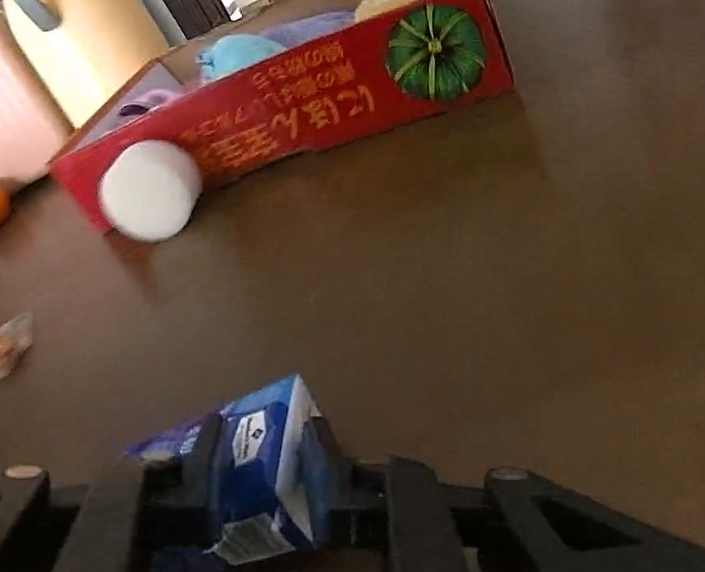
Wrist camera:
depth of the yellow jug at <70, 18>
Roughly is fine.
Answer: 53 cm
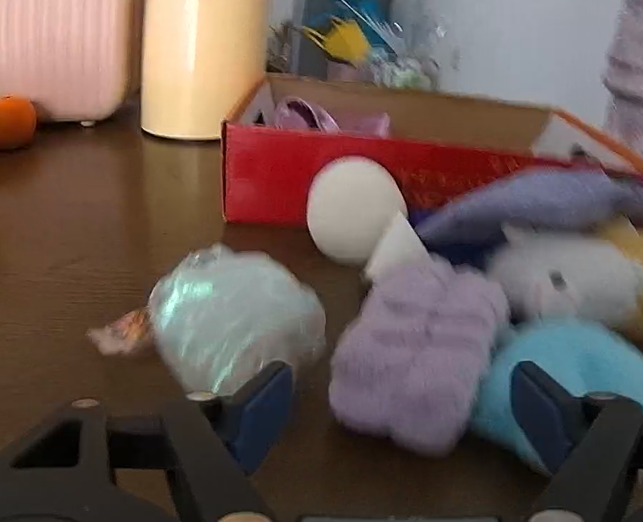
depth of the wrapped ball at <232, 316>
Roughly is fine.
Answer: 19 cm
